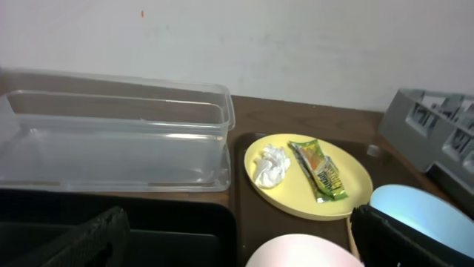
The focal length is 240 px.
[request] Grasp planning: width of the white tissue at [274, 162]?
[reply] 4.8cm
